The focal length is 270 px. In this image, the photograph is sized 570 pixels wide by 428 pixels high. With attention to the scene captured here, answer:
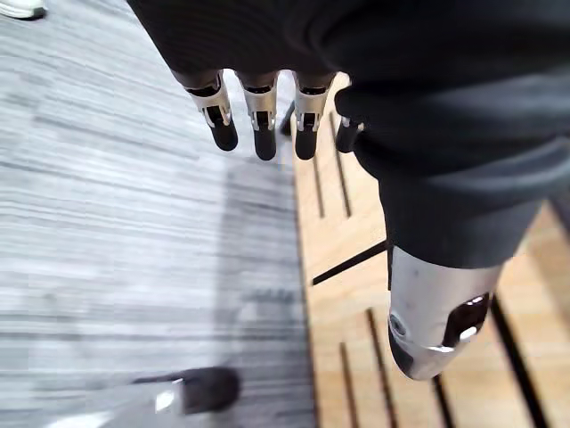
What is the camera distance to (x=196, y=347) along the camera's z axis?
574 mm

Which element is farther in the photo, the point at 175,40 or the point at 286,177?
the point at 286,177

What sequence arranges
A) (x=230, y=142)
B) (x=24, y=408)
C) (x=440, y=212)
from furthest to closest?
(x=24, y=408) → (x=230, y=142) → (x=440, y=212)

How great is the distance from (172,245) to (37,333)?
0.275m

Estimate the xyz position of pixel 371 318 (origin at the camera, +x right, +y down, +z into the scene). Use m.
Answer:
(0.123, 0.150, 0.418)

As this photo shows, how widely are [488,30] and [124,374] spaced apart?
2.178 ft

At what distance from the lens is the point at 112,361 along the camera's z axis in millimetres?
511

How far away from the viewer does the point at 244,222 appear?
744 millimetres

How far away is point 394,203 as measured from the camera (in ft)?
0.249

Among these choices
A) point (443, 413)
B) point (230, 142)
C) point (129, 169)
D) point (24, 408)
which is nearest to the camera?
point (230, 142)

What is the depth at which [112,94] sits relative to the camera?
75.4 centimetres

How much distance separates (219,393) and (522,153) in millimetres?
644

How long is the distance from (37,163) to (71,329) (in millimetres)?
374

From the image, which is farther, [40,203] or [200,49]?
[40,203]

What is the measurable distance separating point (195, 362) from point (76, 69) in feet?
2.734

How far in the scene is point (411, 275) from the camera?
88 millimetres

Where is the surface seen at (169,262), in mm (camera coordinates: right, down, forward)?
(-281, 93, 616)

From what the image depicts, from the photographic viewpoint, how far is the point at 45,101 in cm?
66.6

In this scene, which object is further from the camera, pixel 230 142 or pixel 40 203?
pixel 40 203

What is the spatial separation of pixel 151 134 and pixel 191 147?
0.105 m

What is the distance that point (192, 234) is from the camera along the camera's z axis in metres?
0.667

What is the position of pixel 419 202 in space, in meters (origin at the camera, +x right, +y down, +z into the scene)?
(0.033, -0.005, 0.070)

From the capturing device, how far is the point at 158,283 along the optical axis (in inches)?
23.20
